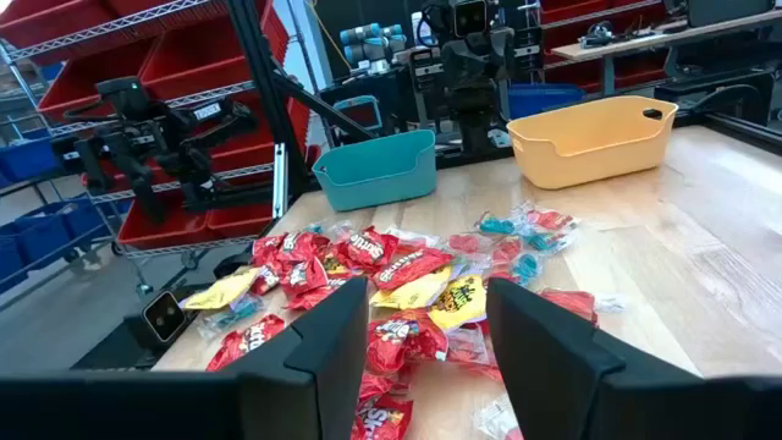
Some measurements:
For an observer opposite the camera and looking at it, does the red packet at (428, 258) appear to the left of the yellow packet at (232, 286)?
yes

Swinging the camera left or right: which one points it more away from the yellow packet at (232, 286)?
right

